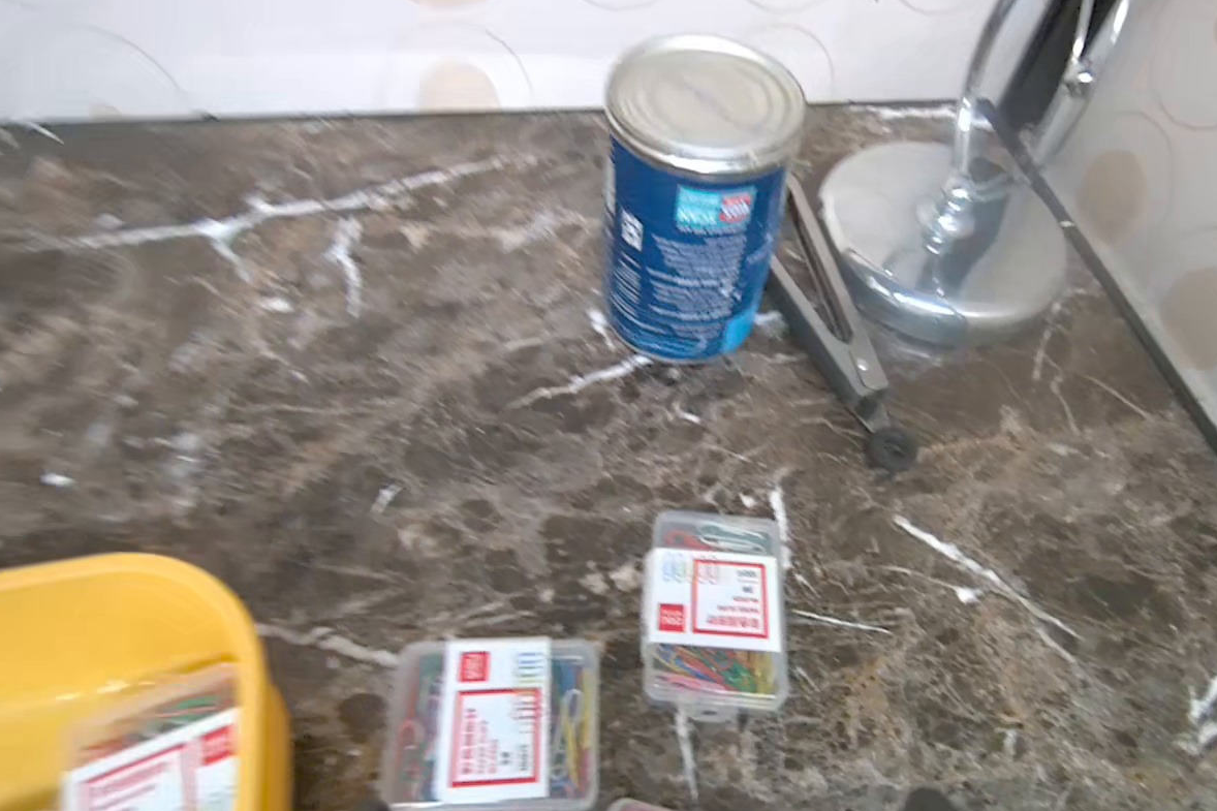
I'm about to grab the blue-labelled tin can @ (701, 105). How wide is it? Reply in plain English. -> Best guess: 0.076m.
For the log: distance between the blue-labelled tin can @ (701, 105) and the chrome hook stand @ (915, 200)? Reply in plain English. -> Around 0.182m, point to point.
